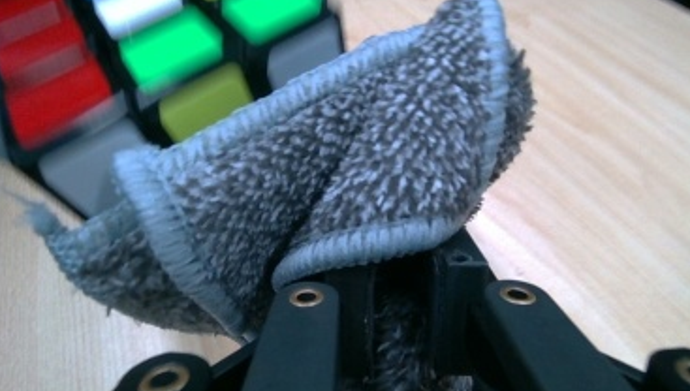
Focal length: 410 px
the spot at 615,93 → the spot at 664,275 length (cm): 16
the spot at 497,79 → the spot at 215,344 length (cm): 15
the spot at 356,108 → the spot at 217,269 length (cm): 4
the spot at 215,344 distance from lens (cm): 17
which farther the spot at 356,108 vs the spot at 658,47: spot at 658,47
